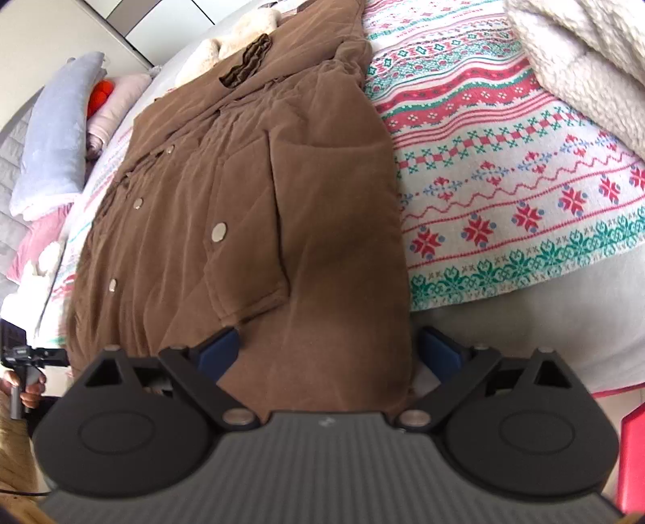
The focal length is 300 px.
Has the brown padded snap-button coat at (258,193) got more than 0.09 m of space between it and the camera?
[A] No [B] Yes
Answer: B
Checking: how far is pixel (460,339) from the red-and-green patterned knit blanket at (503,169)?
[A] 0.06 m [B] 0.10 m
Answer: B
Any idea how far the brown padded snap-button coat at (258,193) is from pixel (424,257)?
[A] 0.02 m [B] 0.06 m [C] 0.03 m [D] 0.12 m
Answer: D
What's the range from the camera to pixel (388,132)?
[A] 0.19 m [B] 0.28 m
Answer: A
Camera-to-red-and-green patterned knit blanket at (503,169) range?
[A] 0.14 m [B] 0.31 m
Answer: A
